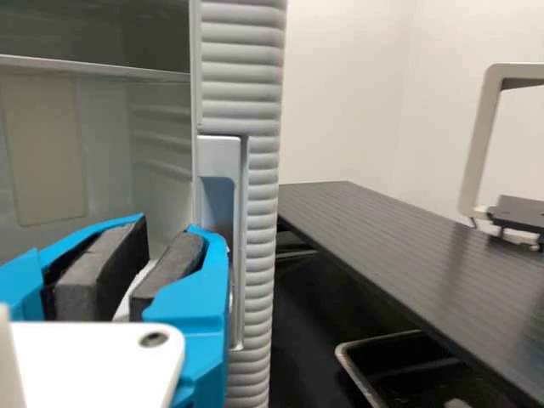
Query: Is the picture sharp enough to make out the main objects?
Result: Yes, it is a little soft, but the main objects are clear enough to make out.
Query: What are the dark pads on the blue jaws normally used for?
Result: They help the jaws grip objects without slipping.
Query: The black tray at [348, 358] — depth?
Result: Close to 41.9cm.
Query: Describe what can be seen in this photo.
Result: Blue gripper jaws with dark grey pads reach in from the lower left, in front of an open light grey compartment with a shelf and a ribbed edge. To the right is a dark grooved surface with a pale frame-like object on it, and a black container sits below. Plain pale walls fill the background.
